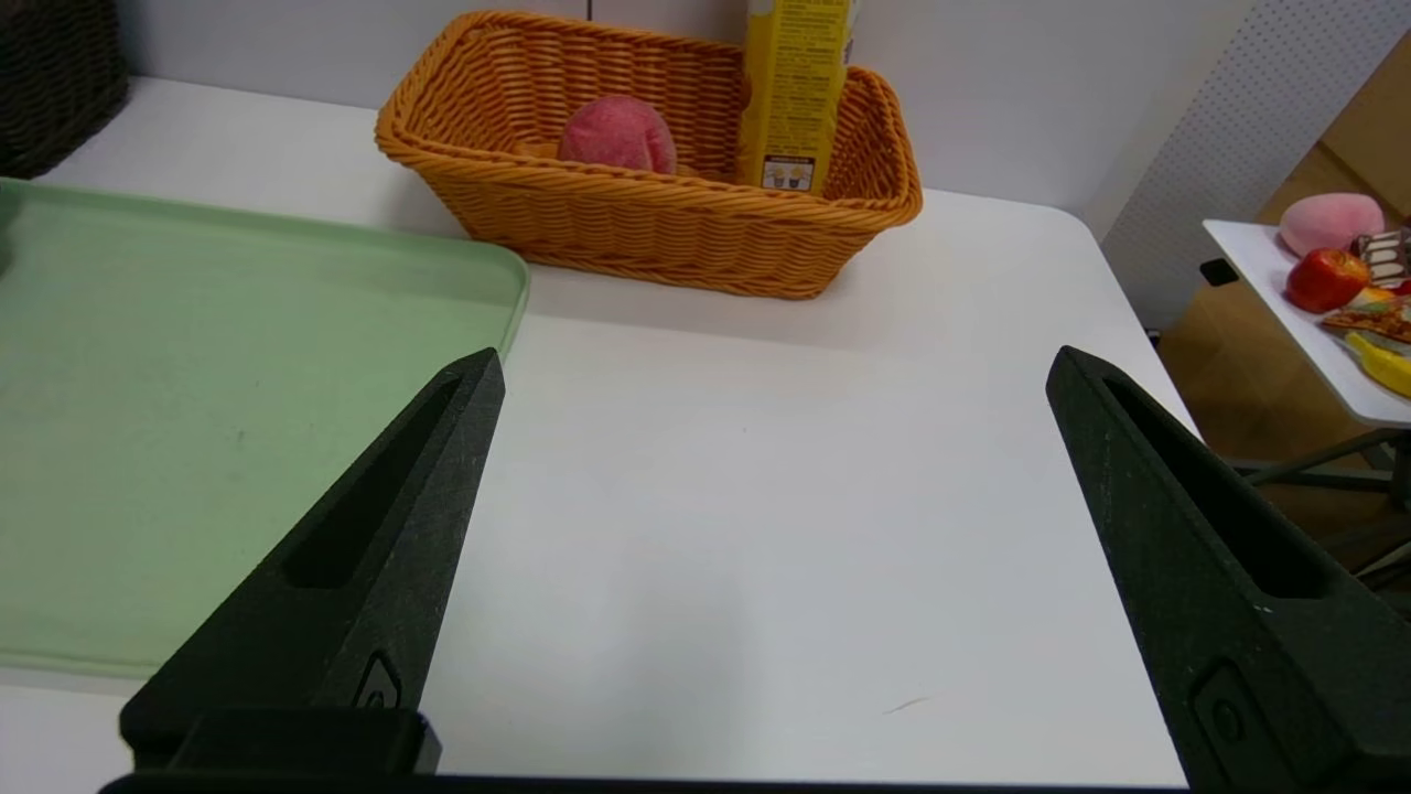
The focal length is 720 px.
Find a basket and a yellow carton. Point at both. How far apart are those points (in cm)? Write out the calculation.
Basket: at (692, 229), depth: about 39.9 cm
Yellow carton: at (800, 70), depth: about 40.4 cm
Gap in the image plane: about 11.0 cm
Depth gap = 40.4 - 39.9 = 0.5 cm
Distance = sqrt(gap in the image plane^2 + depth gap^2) = sqrt(11.0^2 + 0.5^2) = 11.0 cm
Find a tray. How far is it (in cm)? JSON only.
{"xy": [227, 338], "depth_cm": 37.1}
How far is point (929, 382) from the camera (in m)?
0.425
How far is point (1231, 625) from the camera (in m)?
0.079
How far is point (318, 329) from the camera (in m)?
0.384
